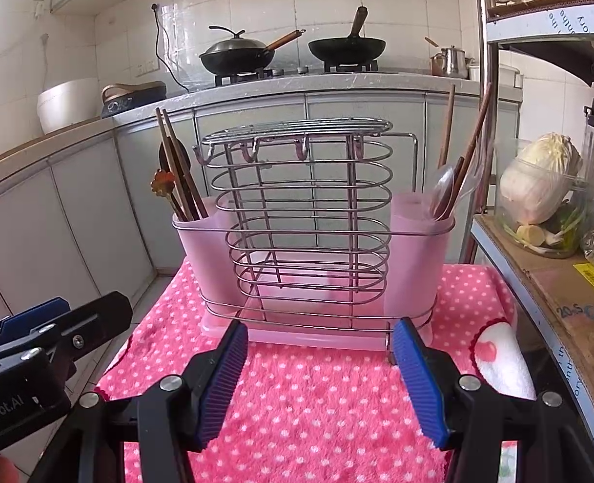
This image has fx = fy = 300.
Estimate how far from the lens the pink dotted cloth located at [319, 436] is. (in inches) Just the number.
9.3
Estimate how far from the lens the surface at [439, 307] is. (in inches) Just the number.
13.9
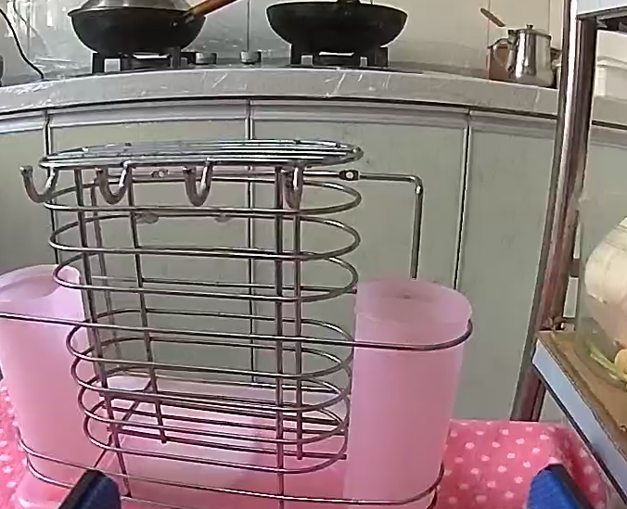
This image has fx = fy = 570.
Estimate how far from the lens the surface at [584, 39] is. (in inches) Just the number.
20.2
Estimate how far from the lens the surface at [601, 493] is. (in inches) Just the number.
15.2
